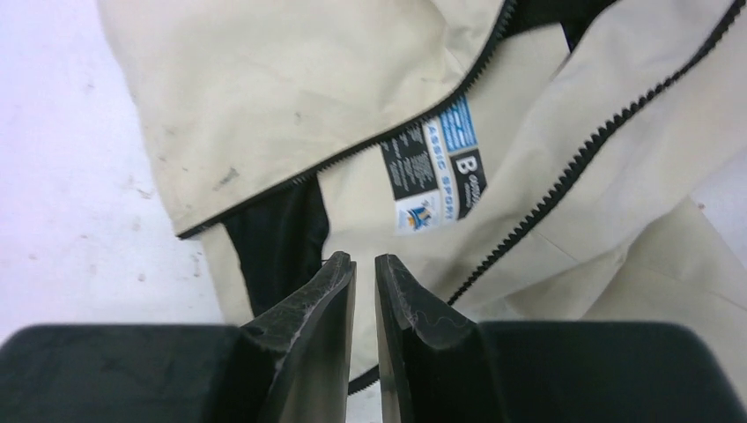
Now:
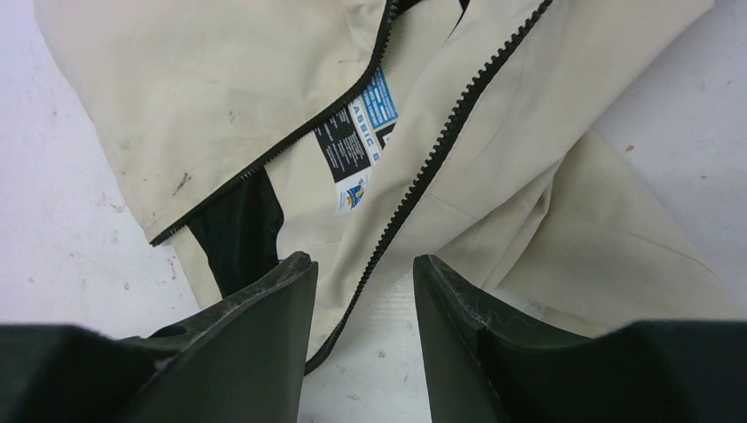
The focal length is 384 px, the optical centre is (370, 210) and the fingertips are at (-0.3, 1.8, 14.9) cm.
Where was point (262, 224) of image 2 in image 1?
[305, 233]
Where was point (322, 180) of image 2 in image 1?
[381, 196]
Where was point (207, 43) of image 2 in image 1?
[286, 41]
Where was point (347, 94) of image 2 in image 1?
[426, 114]
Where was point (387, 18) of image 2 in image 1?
[491, 45]
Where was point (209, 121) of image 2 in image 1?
[271, 119]
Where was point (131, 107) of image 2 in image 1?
[187, 94]
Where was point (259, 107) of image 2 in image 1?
[329, 112]
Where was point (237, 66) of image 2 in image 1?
[314, 68]
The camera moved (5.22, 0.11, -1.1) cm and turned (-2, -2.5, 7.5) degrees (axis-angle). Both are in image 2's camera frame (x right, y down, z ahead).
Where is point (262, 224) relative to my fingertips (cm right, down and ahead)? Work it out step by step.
Same point in image 1: (305, 233)
Lens distortion: small
Corrected for the turn = (305, 233) rotated by (2, 2.5, -7.5) degrees = (325, 227)
Disparity in x = 325 - 262 = 63 px
Pixels from centre = 325 - 370 = -45 px
Depth = (focal length · move right - pixels from centre · move ahead) / disparity = (384 · 5.22 - (-45) · (-1.1)) / 63 = (2004.48 - 49.5) / 63 = 1954.98 / 63 = 31.0 cm
Right of the camera = (x - centre x) · depth / focal length = (262 - 370) · 31.0 / 384 = -8.7 cm
Down from the camera = (y - centre y) · depth / focal length = (224 - 210) · 31.0 / 384 = 1.1 cm
From the fingertips = (right, down, depth) - fingertips = (-8.7, 1.1, 31.0) - (-0.3, 1.8, 14.9) = (-8.4, -0.7, 16.1) cm
Between the fingers? no
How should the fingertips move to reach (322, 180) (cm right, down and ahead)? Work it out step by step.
Same point in image 1: (381, 196)
Lens distortion: small
Corrected for the turn = (381, 196) rotated by (2, 2.5, -7.5) degrees = (395, 180)
Disparity in x = 395 - 322 = 73 px
Pixels from centre = 395 - 370 = 25 px
Depth = (focal length · move right - pixels from centre · move ahead) / disparity = (384 · 5.22 - 25 · (-1.1)) / 73 = (2004.48 - (-27.5)) / 73 = 2031.98 / 73 = 27.8 cm
Right of the camera = (x - centre x) · depth / focal length = (322 - 370) · 27.8 / 384 = -3.5 cm
Down from the camera = (y - centre y) · depth / focal length = (180 - 210) · 27.8 / 384 = -2.2 cm
From the fingertips = (right, down, depth) - fingertips = (-3.5, -2.2, 27.8) - (-0.3, 1.8, 14.9) = (-3.2, -4.0, 12.9) cm
Between the fingers? no
